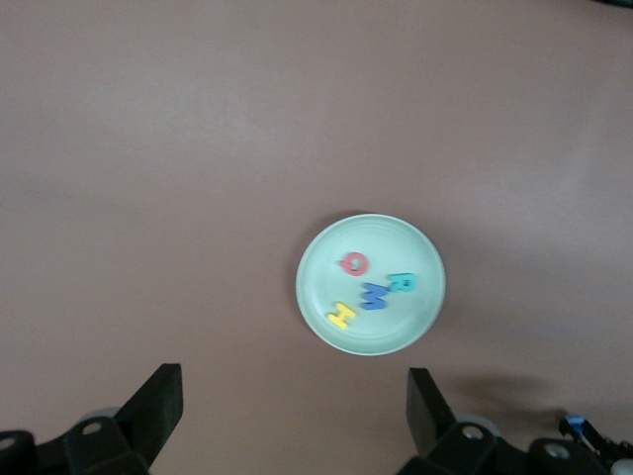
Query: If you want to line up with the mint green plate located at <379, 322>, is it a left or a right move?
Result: Right
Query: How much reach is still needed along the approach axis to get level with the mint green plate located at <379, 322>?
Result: 38 cm
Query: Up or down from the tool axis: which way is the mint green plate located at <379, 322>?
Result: Down
